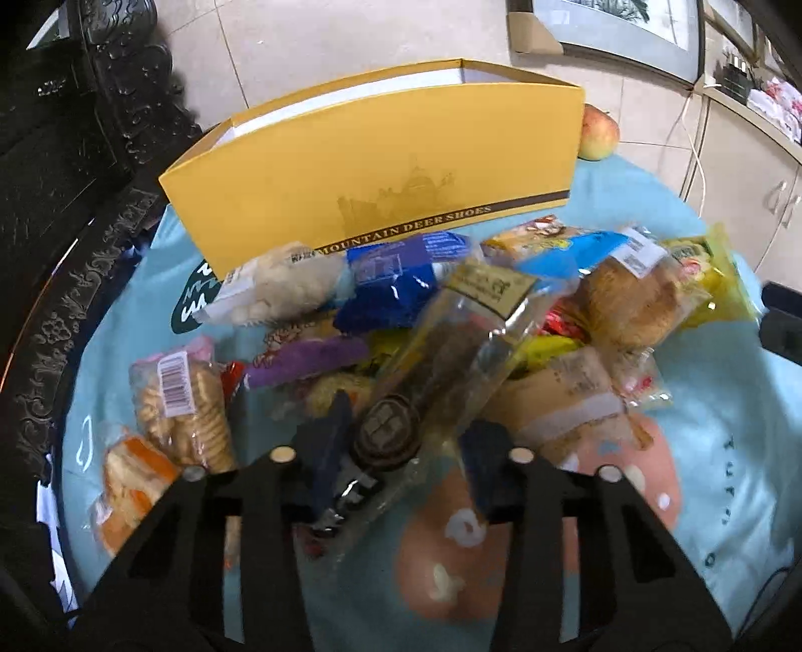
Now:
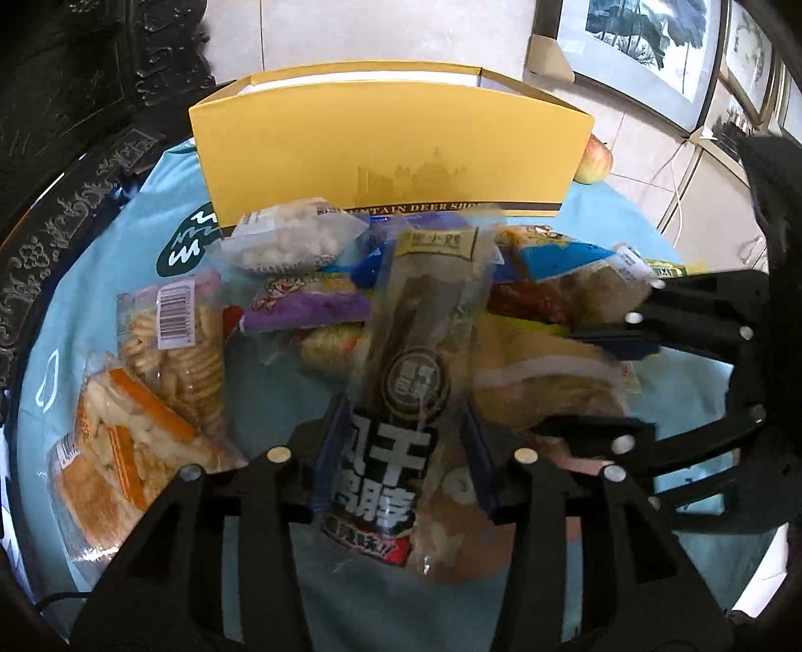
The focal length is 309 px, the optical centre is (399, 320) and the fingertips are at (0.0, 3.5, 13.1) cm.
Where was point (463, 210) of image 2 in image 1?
[460, 220]
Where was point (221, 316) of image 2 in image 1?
[219, 378]
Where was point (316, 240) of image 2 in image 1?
[298, 289]
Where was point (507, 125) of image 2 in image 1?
[487, 118]
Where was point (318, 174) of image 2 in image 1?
[299, 213]
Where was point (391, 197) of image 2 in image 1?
[380, 221]
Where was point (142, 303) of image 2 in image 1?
[148, 374]
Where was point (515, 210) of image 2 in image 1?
[517, 208]
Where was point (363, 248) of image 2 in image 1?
[353, 284]
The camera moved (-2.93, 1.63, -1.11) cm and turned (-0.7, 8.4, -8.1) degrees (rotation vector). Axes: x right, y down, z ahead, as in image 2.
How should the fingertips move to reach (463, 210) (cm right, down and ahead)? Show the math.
In image 1: (460, 220)
Lens distortion: small
With the camera's turn undone = (460, 220) rotated by (0.7, -8.4, 8.1) degrees = (428, 224)
Disparity in x = 428 - 463 = -35 px
Pixels from centre = 428 - 399 = 29 px
Depth = (focal length · move right - pixels from centre · move ahead) / disparity = (309 · (-2.93) - 29 · (-1.11)) / (-35) = (-905.37 - (-32.19)) / (-35) = -873.18 / (-35) = 24.9 cm
Right of the camera ≈ 5.4 cm
Down from the camera ≈ -9.3 cm
From the fingertips = (right, down, depth) - fingertips = (5.4, -9.3, 24.9) - (0.0, 3.5, 13.1) = (5.4, -12.8, 11.8) cm
Between the fingers? no
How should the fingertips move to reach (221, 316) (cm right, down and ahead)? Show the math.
In image 1: (219, 378)
Lens distortion: too large to triangulate
Estimated depth ≈ 14.2 cm
Right of the camera ≈ -9.3 cm
Down from the camera ≈ -0.2 cm
From the fingertips = (right, down, depth) - fingertips = (-9.3, -0.2, 14.2) - (0.0, 3.5, 13.1) = (-9.3, -3.7, 1.1) cm
Between the fingers? no
